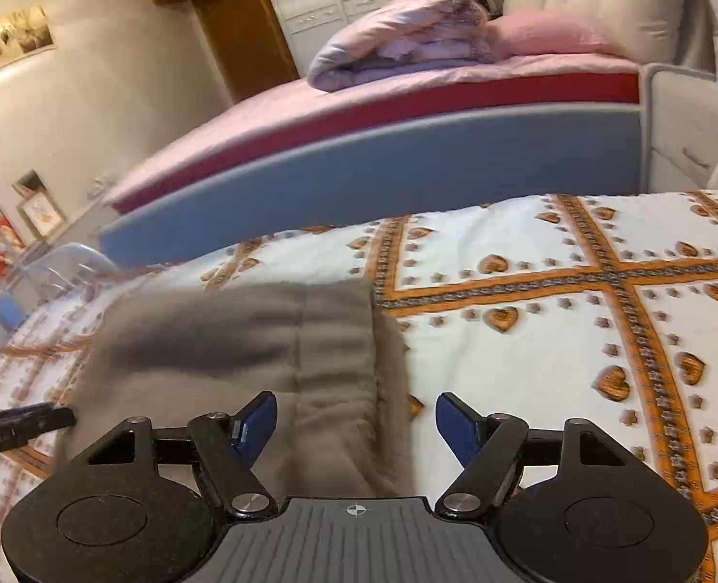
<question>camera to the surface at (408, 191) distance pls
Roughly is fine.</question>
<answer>Approximately 90 cm</answer>
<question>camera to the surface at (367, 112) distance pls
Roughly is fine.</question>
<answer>Approximately 84 cm</answer>
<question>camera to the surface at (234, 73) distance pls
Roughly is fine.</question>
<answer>Approximately 269 cm</answer>
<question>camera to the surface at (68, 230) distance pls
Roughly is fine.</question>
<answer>Approximately 147 cm</answer>
